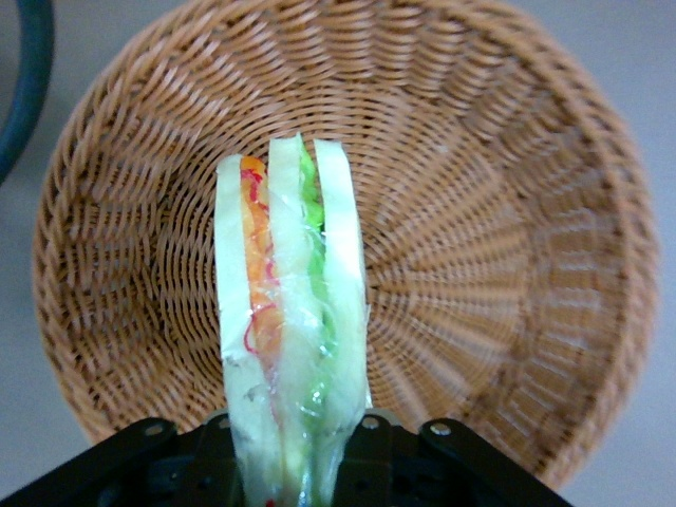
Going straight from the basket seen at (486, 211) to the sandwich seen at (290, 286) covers 14.3 cm.
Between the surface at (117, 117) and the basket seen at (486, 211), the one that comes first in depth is the surface at (117, 117).
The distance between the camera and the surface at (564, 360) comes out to 21.2 cm.
